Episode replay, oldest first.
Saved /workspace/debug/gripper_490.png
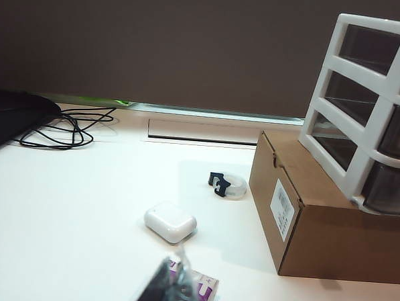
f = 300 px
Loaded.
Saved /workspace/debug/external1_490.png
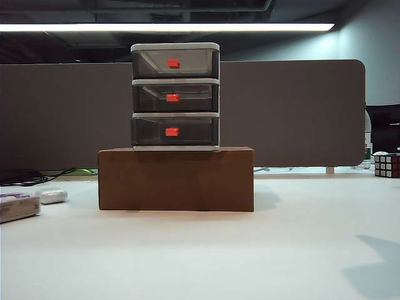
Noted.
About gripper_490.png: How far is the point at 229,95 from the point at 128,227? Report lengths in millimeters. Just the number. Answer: 435
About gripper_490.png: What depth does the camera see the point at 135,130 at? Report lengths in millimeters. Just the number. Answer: 577
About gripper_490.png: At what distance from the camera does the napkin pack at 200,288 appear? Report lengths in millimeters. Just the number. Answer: 250
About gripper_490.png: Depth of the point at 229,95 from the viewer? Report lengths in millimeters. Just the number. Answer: 693
